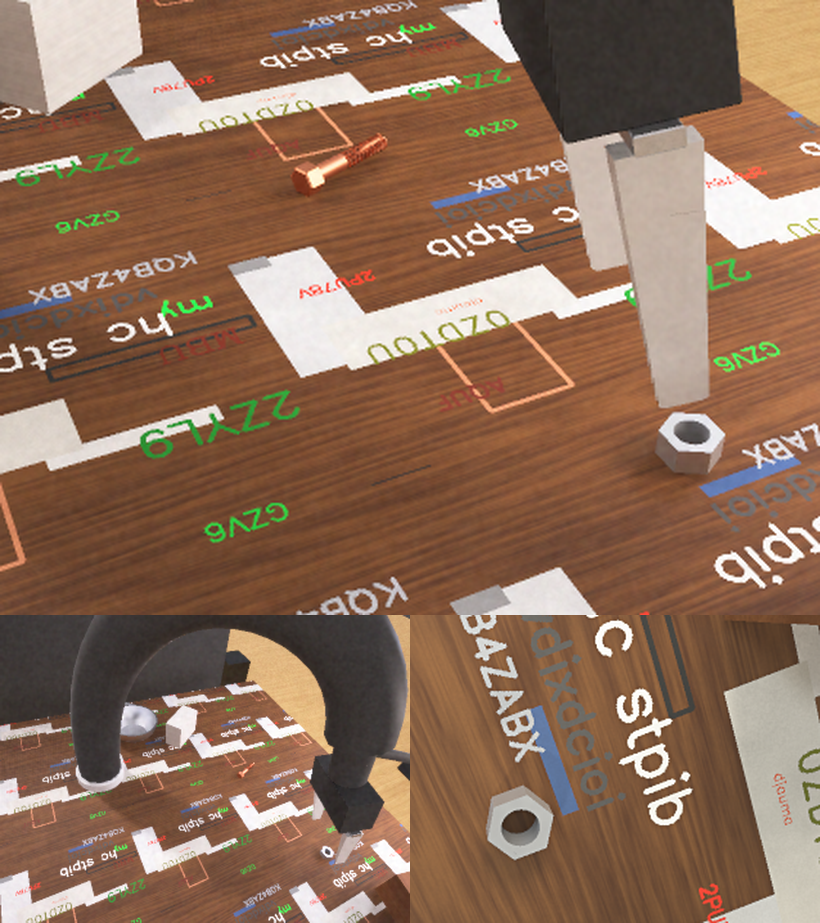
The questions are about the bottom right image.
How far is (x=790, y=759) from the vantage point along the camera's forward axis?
0.206 meters

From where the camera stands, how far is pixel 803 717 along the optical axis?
203 mm

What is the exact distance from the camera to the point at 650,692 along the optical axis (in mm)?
186

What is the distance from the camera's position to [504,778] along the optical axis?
18.0cm
